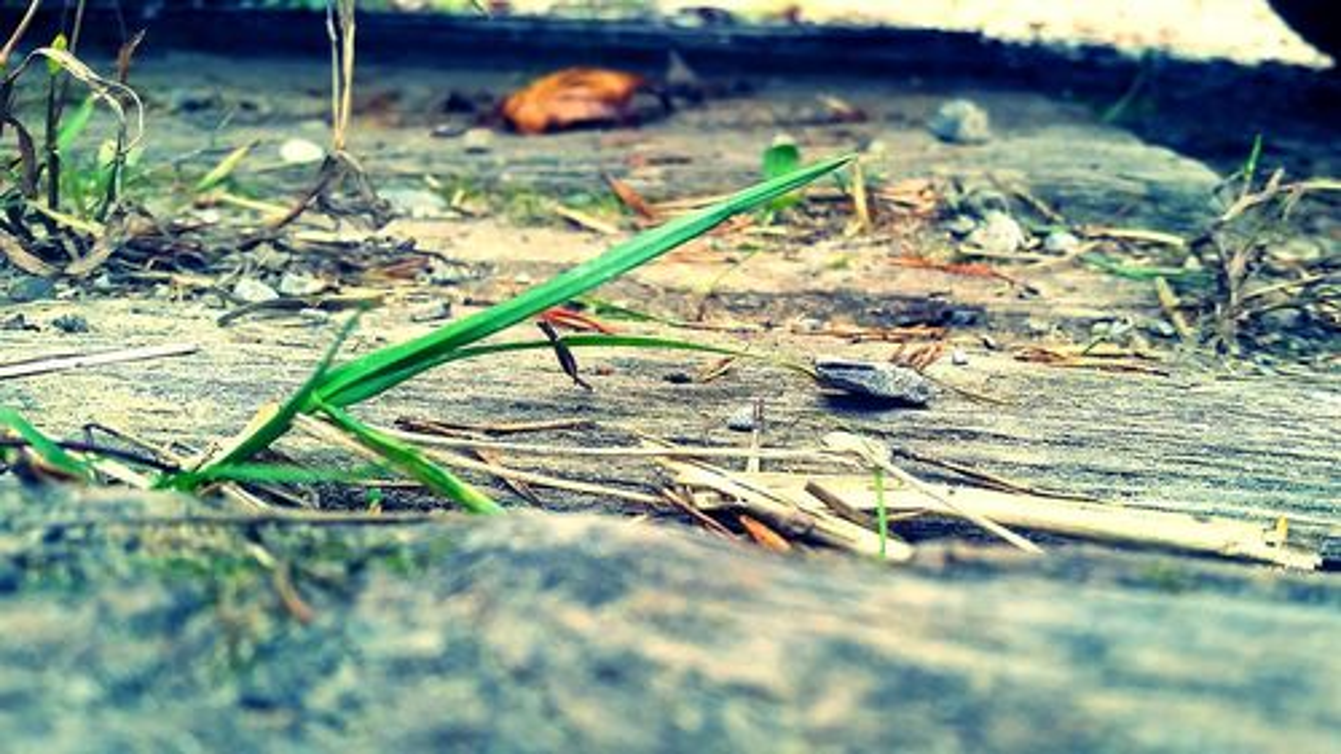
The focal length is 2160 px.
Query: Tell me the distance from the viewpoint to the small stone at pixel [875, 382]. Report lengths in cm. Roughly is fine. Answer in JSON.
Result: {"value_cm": 30}
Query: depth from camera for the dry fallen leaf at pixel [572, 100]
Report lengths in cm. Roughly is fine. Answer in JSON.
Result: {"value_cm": 50}
